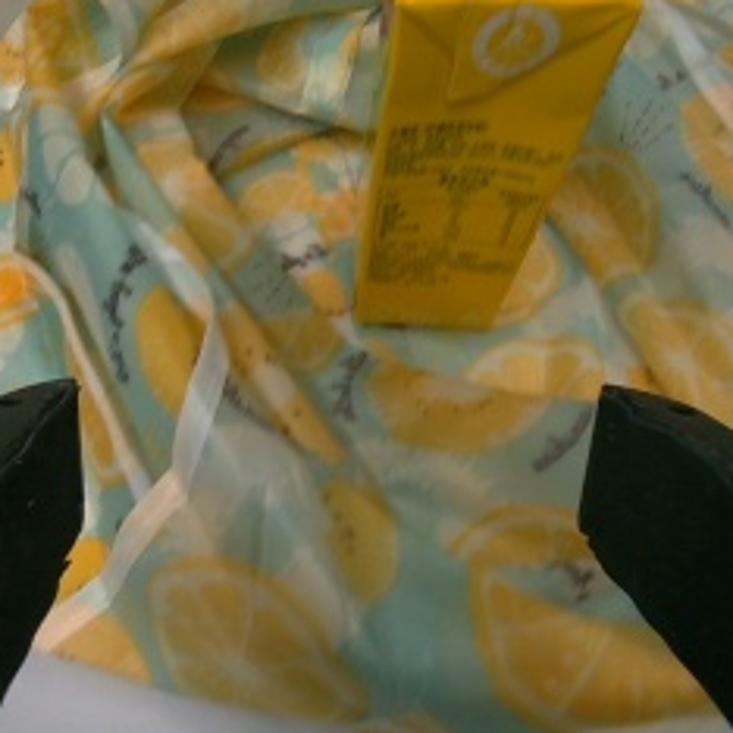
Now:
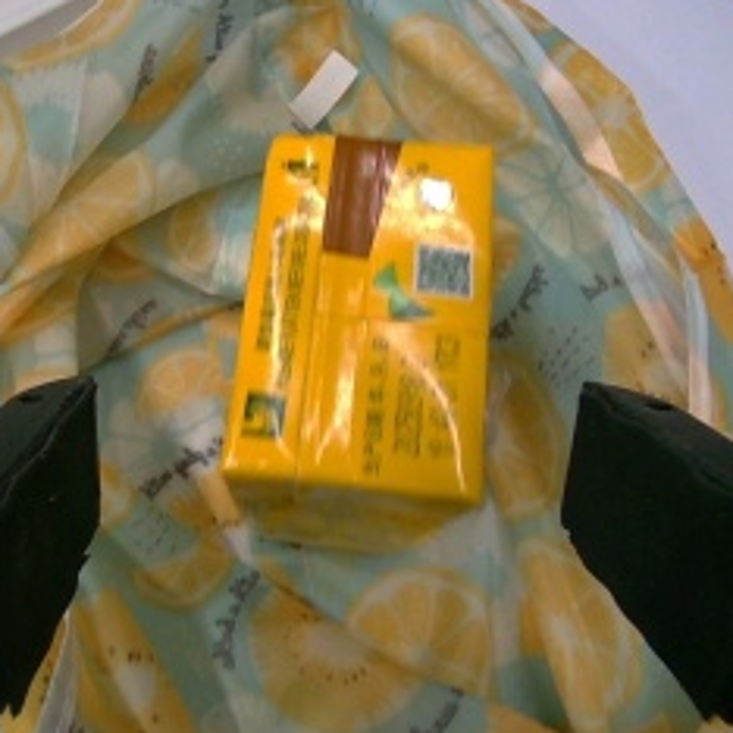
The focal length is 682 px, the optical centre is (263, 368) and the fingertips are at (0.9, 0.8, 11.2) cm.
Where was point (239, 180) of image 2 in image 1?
[322, 13]
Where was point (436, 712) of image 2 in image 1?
[571, 421]
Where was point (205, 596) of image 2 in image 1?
[318, 365]
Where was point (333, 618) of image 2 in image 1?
[449, 375]
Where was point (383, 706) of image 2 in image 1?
[516, 422]
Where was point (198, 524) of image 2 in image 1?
[305, 307]
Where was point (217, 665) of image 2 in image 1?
[339, 419]
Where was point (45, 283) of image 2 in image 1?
[160, 74]
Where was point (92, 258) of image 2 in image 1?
[199, 65]
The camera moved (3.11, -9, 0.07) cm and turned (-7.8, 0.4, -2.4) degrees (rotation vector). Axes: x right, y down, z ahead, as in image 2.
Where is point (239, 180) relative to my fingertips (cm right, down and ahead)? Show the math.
Match in image 1: (322, 13)
Lens distortion: small
With the camera's turn undone = (322, 13) rotated by (7.8, -0.4, 2.4) degrees = (340, -111)
Shift in y = -111 - 180 = -291 px
Pixels from centre = -111 - 368 = -479 px
Depth = (focal length * move down - pixels from centre * move ahead) / shift = (682 * (-9) - (-479) * 0.07) / (-291) = (-6138 - (-33.53)) / (-291) = -6104.47 / (-291) = 21.0 cm
Right of the camera = (x - centre x) * depth / focal length = (239 - 263) * 21.0 / 682 = -0.7 cm
Down from the camera = (y - centre y) * depth / focal length = (180 - 368) * 21.0 / 682 = -5.8 cm
Offset = (right, down, depth) - fingertips = (-0.7, -5.8, 21.0) - (0.9, 0.8, 11.2) = (-1.6, -6.6, 9.8) cm
Would closing now pinch that exact spot? no
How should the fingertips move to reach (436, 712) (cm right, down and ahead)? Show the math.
Match in image 1: (571, 421)
Lens distortion: small
With the camera's turn undone = (571, 421) rotated by (7.8, -0.4, 2.4) degrees = (564, 341)
Shift in y = 341 - 712 = -371 px
Pixels from centre = 341 - 368 = -27 px
Depth = (focal length * move down - pixels from centre * move ahead) / shift = (682 * (-9) - (-27) * 0.07) / (-371) = (-6138 - (-1.89)) / (-371) = -6136.11 / (-371) = 16.5 cm
Right of the camera = (x - centre x) * depth / focal length = (436 - 263) * 16.5 / 682 = 4.2 cm
Down from the camera = (y - centre y) * depth / focal length = (712 - 368) * 16.5 / 682 = 8.3 cm
Offset = (right, down, depth) - fingertips = (4.2, 8.3, 16.5) - (0.9, 0.8, 11.2) = (3.3, 7.5, 5.3) cm
Would closing now pinch that exact spot? no
